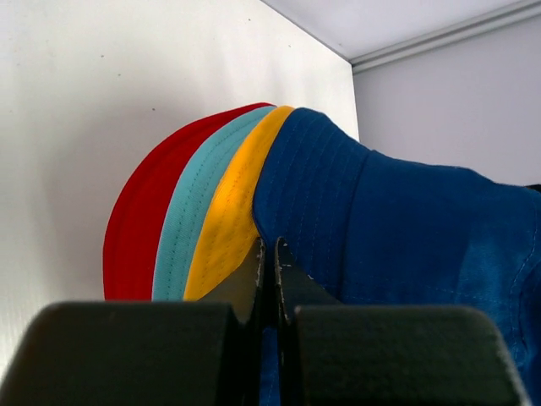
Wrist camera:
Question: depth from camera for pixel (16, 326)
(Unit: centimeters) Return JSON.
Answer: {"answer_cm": 20.2}

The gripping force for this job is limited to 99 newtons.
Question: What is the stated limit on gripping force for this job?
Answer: The gripping force is limited to 99 newtons.

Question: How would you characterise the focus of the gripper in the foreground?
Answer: Slightly soft and blurred.

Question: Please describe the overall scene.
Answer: Several stitched fabric items resembling caps overlap one another in a row on a pale surface, with a dark blue one nearest the camera. Two black gripper fingers extend into view from the bottom edge. A plain, light grey area with a narrow rail-like strip is visible at the upper right.

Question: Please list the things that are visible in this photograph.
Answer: The photograph shows red, teal, yellow and dark blue fabric hats, a pale surface, and the dark fingers of a gripper.

